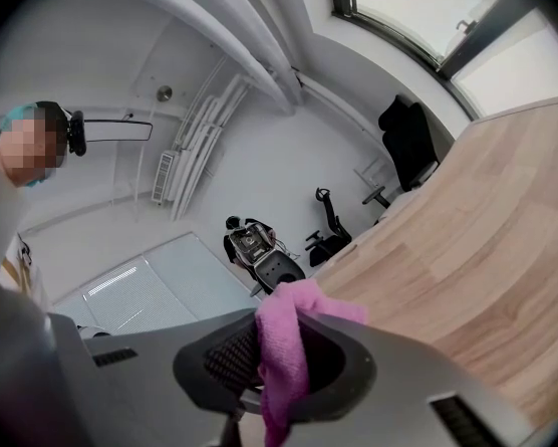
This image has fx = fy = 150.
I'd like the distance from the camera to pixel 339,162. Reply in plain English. Pixel 339,162 sits 186 centimetres from the camera.
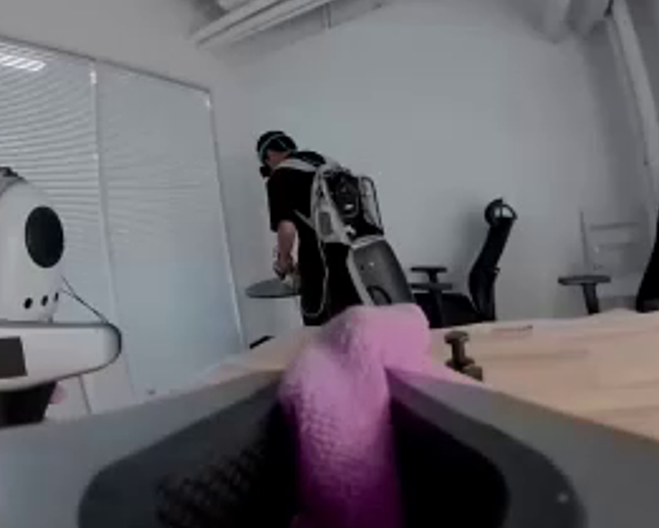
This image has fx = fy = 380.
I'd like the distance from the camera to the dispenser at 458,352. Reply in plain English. The dispenser at 458,352 sits 58 centimetres from the camera.
